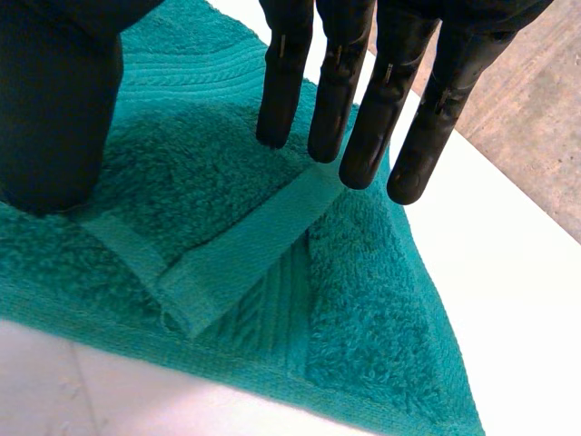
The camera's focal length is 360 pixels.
In this image, the depth of pixel (550, 97) is roughly eighteen inches.
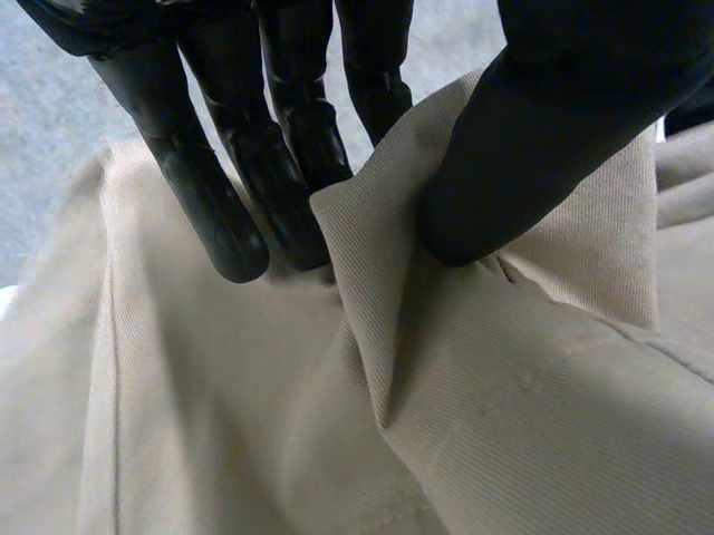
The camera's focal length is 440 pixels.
In this image, the depth of pixel (52, 84) is roughly twenty-one inches.
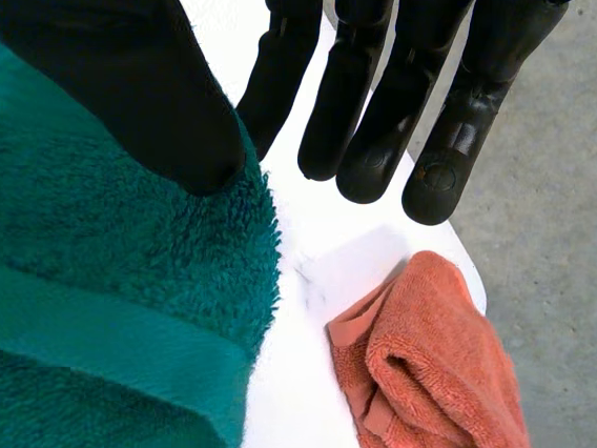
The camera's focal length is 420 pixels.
In this image, the depth of the orange towel at (433, 364) is roughly nine inches.
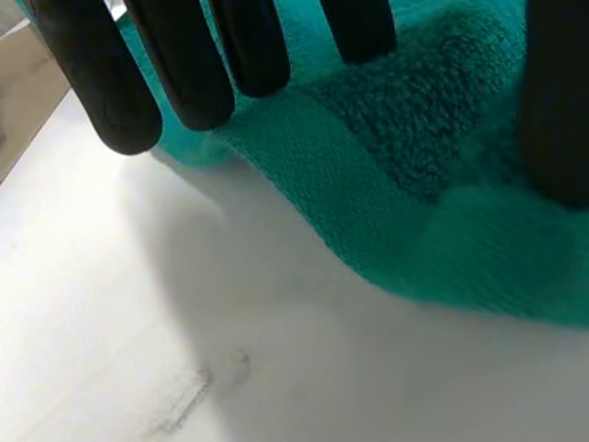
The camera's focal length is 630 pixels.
In this image, the depth of pixel (251, 254) is roughly six inches.
